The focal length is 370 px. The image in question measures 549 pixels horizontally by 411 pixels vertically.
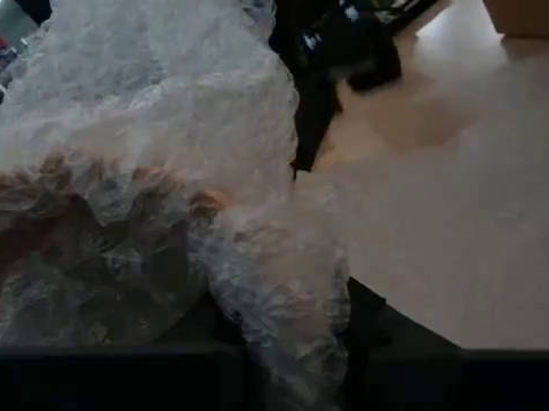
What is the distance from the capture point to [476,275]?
233 millimetres

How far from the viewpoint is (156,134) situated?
88 millimetres

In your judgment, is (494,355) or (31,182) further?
(31,182)

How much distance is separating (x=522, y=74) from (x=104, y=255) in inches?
16.27

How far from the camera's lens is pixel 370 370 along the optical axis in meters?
0.058

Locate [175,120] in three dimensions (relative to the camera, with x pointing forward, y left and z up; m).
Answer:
(0.094, 0.026, 0.022)

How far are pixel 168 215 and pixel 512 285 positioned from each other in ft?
0.683

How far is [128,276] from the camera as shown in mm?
87

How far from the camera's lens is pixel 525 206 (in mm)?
250

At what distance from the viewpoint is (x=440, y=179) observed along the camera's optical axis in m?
0.326

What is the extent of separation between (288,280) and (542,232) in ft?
0.733

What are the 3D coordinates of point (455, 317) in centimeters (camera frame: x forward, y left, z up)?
(22.0, -10.3, -6.4)

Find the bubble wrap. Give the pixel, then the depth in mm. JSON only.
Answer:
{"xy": [276, 325], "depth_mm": 62}

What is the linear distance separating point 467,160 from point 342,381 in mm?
304

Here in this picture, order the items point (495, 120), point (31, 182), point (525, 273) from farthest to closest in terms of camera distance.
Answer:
1. point (495, 120)
2. point (525, 273)
3. point (31, 182)

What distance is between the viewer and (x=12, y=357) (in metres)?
0.032

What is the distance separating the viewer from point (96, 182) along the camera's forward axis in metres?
0.077

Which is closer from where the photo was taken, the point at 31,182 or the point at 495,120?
the point at 31,182
